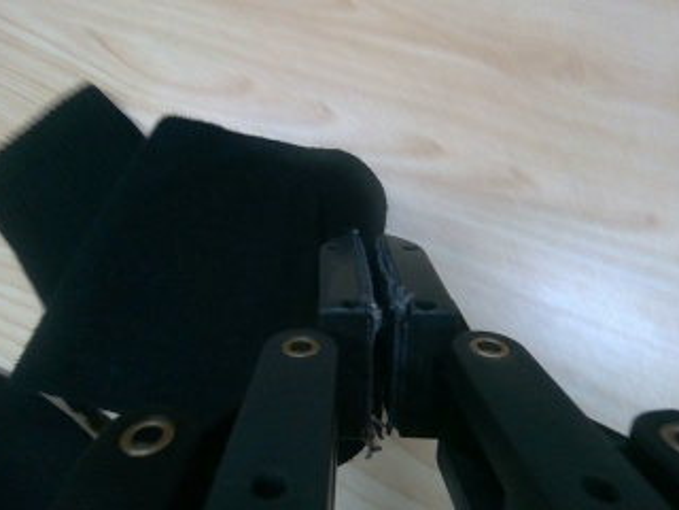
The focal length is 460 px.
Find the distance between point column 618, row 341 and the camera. about 16.1 cm
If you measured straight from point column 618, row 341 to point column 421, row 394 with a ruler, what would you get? about 11.5 cm
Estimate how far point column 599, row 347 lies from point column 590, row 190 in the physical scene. about 6.1 cm
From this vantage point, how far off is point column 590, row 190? about 18.1 cm
